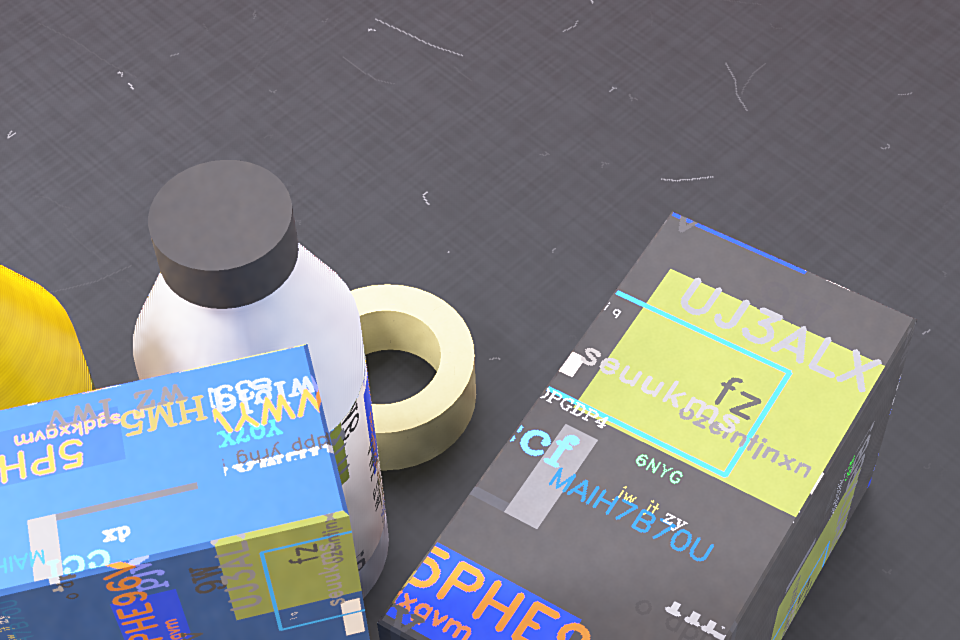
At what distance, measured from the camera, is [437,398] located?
488 millimetres

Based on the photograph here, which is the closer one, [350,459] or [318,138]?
[350,459]

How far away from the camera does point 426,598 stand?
0.39 meters

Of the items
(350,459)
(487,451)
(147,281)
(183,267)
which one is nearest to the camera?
(183,267)

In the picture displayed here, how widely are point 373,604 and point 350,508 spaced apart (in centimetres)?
4.6

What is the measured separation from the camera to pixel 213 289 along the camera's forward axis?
0.37 m

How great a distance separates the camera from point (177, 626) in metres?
0.31

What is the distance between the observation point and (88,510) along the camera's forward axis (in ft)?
0.97

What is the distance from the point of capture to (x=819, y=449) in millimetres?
407

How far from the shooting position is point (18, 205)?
0.56 m

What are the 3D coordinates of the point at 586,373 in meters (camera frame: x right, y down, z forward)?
(0.025, 0.013, 0.421)

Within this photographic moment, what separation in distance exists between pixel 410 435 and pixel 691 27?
0.632 feet

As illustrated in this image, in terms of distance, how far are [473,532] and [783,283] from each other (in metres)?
0.10

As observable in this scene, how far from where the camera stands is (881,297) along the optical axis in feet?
1.73

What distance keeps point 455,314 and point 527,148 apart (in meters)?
0.08

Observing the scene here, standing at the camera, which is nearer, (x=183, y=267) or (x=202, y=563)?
(x=202, y=563)

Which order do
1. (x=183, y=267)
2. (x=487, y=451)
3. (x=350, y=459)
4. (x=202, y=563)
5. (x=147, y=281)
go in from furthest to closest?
1. (x=147, y=281)
2. (x=487, y=451)
3. (x=350, y=459)
4. (x=183, y=267)
5. (x=202, y=563)

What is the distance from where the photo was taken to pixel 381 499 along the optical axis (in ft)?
1.51

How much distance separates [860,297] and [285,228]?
0.481 ft

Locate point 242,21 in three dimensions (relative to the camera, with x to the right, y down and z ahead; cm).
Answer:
(-8.0, -10.1, 60.4)

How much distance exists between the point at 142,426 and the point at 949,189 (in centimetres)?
32.5

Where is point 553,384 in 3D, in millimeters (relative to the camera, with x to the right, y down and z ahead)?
(17, 15, 419)

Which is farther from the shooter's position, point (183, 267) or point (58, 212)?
point (58, 212)
